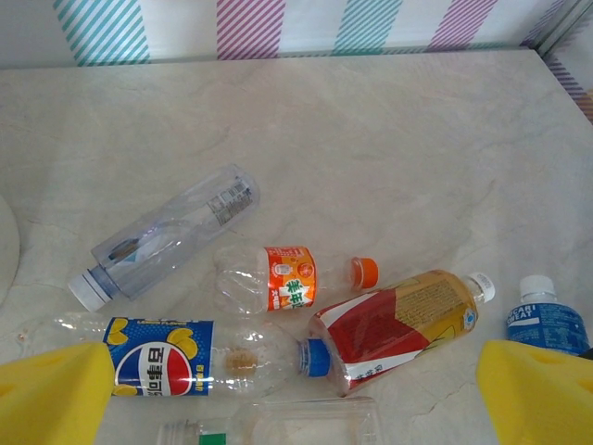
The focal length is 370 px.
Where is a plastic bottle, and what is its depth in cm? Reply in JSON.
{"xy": [157, 243], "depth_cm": 31.3}
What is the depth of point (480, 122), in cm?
52.6
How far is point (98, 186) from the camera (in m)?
0.375
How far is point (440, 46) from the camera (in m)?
0.607
